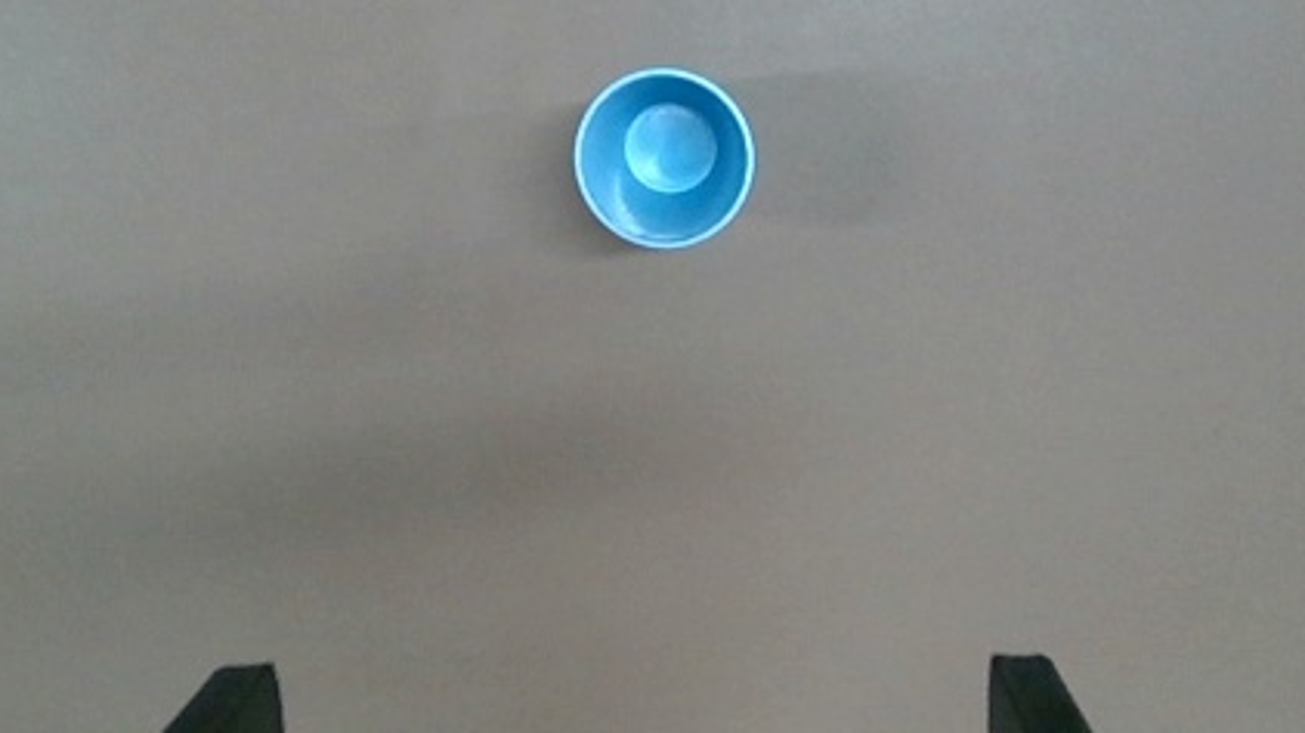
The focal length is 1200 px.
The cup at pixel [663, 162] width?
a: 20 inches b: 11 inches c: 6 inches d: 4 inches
d: 4 inches
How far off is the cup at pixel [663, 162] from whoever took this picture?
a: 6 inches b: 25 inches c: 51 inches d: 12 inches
b: 25 inches
